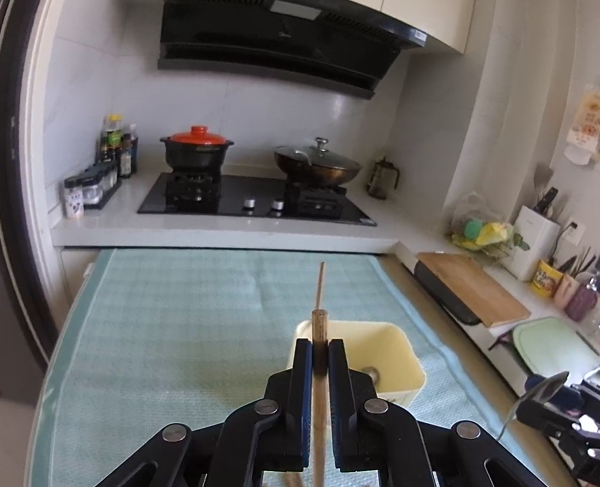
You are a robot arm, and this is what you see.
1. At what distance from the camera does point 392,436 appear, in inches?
2.3 in
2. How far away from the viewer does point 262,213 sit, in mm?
873 mm
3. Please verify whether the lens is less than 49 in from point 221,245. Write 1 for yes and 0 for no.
1
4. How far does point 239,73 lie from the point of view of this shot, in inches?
41.4 in
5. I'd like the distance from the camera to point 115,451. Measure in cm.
25.9 cm
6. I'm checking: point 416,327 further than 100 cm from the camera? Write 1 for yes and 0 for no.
0
